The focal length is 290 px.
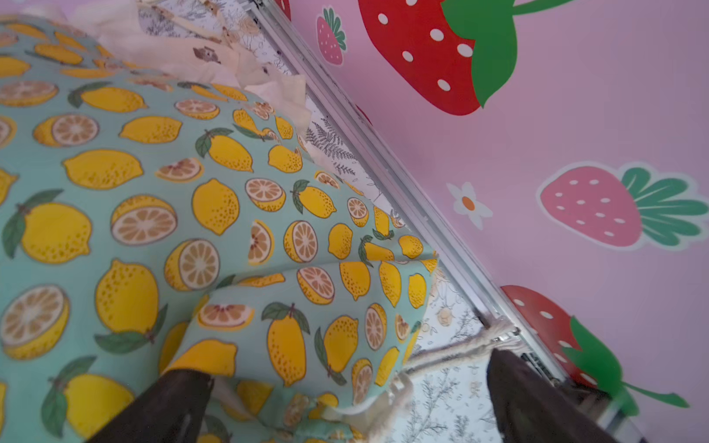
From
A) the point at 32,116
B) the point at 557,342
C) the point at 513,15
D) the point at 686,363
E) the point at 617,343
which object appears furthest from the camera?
the point at 557,342

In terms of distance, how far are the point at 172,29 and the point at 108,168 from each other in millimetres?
411

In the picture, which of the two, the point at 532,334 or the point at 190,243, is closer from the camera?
the point at 190,243

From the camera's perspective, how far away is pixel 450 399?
318mm

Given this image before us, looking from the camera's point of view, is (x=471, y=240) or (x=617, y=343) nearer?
(x=617, y=343)

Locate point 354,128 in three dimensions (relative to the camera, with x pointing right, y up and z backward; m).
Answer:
(-0.001, 0.127, -0.422)

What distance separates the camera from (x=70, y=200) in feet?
0.35

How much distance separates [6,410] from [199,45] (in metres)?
0.43

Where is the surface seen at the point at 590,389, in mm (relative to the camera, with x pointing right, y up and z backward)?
(264, -174, -343)

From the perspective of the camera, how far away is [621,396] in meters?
0.31

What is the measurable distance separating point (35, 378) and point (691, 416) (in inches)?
16.50

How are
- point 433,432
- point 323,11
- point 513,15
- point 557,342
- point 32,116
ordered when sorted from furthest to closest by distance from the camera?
point 323,11 > point 557,342 > point 433,432 > point 513,15 > point 32,116

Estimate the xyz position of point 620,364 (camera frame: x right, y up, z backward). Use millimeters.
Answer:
(245, -122, -282)

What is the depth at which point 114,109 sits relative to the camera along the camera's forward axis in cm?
13.6

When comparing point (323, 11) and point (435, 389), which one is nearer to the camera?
point (435, 389)

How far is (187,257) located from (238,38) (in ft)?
1.40

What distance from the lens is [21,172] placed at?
0.348 ft

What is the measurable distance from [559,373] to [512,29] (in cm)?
36.2

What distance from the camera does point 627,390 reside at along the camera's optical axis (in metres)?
0.29

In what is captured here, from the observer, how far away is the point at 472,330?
13.58 inches

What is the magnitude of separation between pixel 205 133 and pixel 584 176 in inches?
9.87

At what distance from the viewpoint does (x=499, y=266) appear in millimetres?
352

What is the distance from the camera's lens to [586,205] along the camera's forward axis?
222 mm
